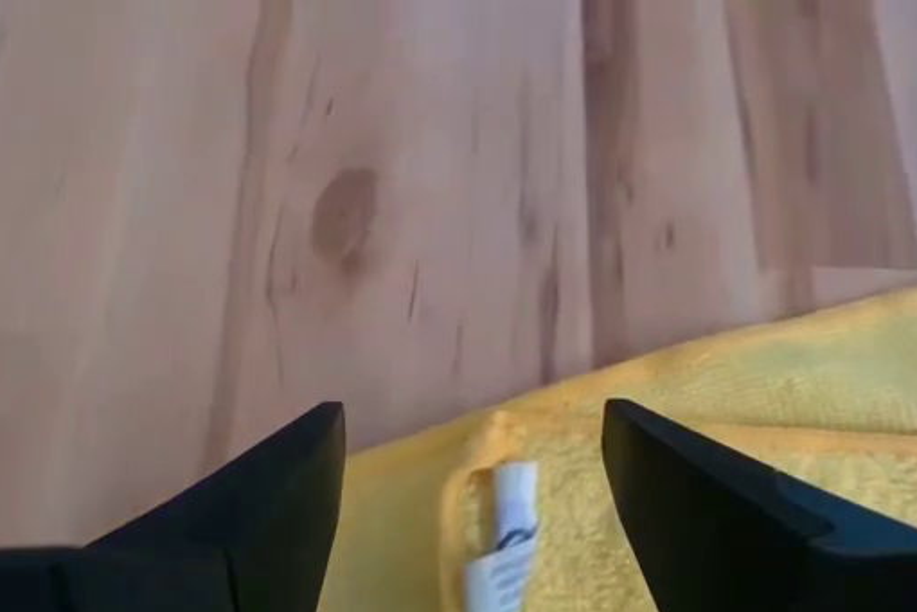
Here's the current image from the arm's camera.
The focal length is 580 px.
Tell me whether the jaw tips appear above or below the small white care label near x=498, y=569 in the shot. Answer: The jaw tips appear above the small white care label near x=498, y=569 in the shot.
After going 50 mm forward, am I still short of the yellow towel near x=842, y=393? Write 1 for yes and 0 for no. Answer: 0
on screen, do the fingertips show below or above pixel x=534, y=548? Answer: In the picture, the fingertips are above pixel x=534, y=548.
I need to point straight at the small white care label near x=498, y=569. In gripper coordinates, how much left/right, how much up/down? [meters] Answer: To center the small white care label near x=498, y=569 on the tool axis, the gripper moves 0.008 m to the right and 0.040 m down.
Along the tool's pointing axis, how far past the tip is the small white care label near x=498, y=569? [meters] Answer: The fingertips would come level with the small white care label near x=498, y=569 after a forward move of 0.006 m.
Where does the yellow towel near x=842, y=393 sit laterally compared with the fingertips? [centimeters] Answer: For the fingers to line up with the yellow towel near x=842, y=393, the hand should shift 9.6 cm to the right.
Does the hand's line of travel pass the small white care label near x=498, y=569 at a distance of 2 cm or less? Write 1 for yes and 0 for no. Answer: 0
